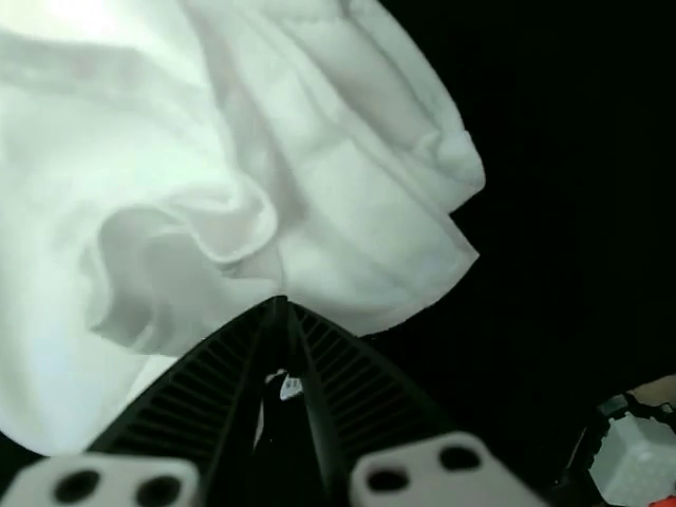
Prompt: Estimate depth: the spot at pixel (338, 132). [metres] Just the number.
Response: 0.127

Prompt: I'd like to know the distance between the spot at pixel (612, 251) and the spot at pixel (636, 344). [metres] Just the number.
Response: 0.047

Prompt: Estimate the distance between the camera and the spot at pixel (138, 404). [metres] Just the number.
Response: 0.099

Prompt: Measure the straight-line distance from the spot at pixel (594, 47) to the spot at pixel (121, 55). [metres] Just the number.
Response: 0.114

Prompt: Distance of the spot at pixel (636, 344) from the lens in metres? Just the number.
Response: 0.172

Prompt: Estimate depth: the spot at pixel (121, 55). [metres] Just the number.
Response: 0.118

